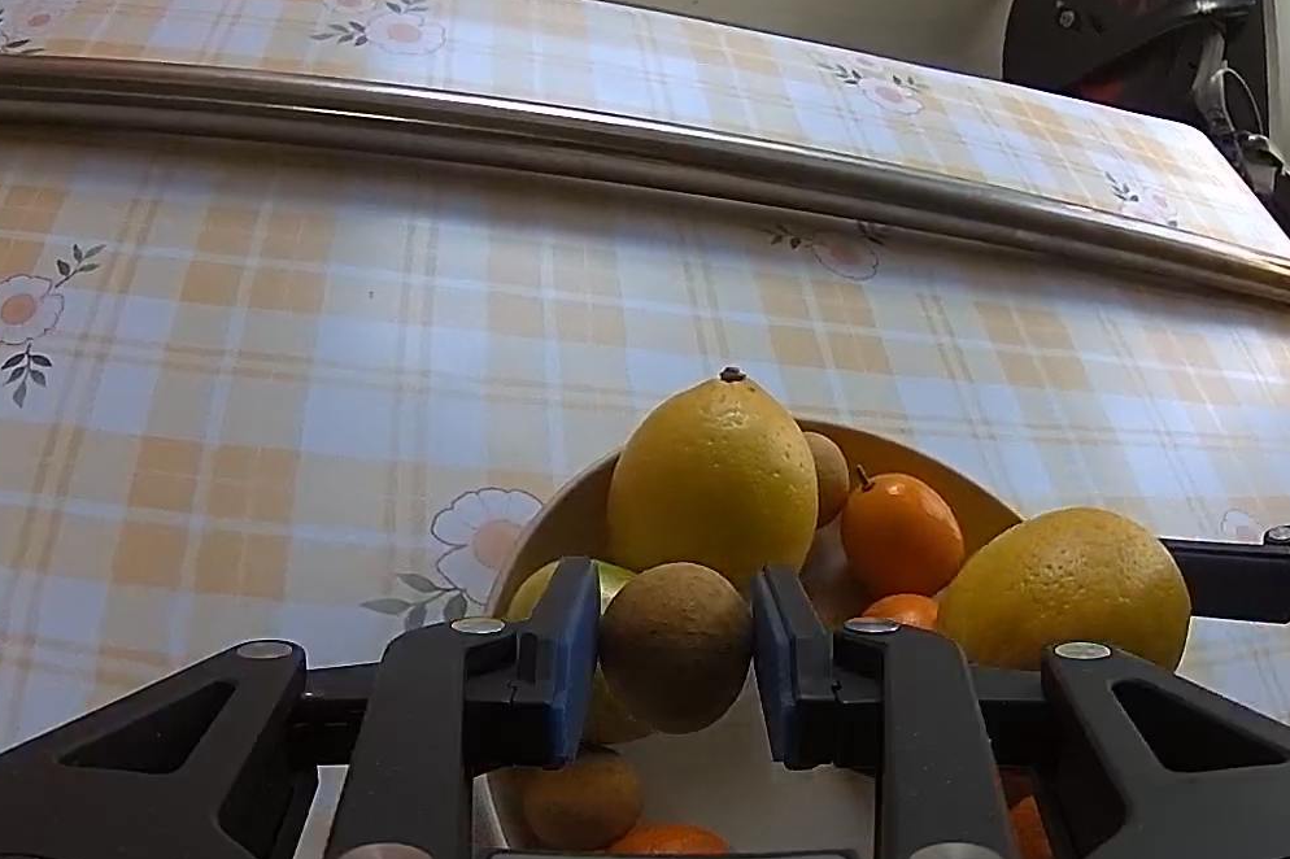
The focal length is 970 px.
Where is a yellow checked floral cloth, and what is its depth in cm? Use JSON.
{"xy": [13, 427], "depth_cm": 24.2}
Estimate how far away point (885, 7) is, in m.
1.603
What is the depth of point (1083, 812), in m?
0.074
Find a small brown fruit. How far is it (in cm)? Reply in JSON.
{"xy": [676, 626], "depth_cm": 13.2}
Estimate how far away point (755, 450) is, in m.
0.242
